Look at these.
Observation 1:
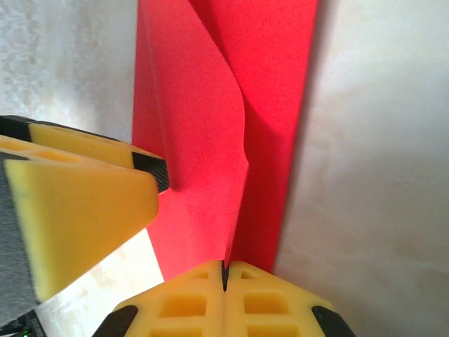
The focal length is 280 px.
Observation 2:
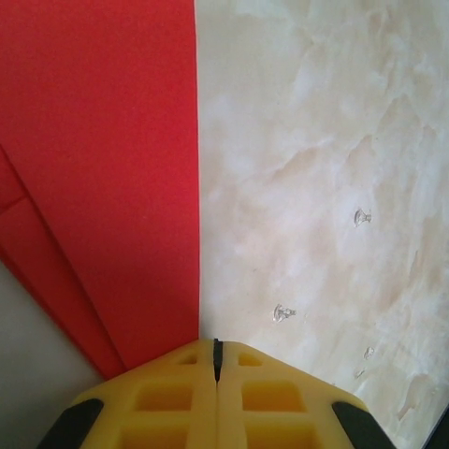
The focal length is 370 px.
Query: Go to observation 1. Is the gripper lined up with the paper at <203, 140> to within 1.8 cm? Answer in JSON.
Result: {"answer": false}
